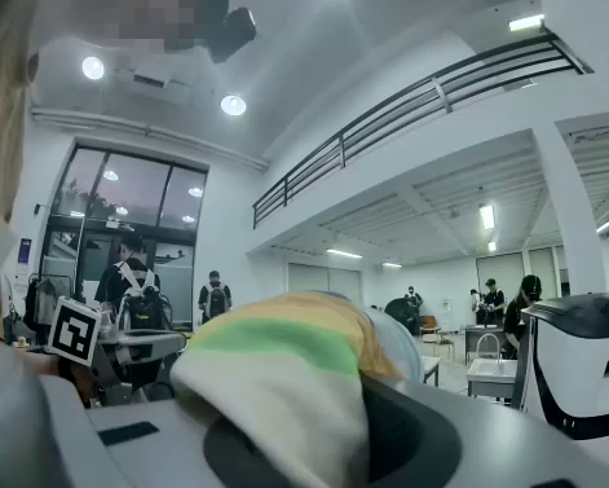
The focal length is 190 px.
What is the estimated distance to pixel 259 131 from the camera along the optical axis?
187.38 inches

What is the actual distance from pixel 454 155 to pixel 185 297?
545.3 cm

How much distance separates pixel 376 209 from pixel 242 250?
139.58 inches

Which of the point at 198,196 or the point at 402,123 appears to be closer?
the point at 402,123

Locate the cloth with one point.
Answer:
(278,386)

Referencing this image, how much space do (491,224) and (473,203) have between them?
0.53 m

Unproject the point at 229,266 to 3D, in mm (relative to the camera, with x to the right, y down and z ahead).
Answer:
(-1874, 512, 4856)

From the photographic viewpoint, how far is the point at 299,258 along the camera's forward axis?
6.10 metres

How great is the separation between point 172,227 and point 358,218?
4308mm

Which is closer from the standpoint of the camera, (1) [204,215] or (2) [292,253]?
(1) [204,215]

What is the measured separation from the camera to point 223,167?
5307 millimetres

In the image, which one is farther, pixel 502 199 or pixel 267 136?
pixel 267 136

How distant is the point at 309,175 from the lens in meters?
3.64

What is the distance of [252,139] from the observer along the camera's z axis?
498.9cm

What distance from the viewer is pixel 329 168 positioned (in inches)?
124.63

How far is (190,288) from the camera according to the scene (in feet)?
14.55

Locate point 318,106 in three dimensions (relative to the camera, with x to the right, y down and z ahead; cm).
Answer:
(20.7, -293.9, 388.9)

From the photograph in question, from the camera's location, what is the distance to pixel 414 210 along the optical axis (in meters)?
2.97
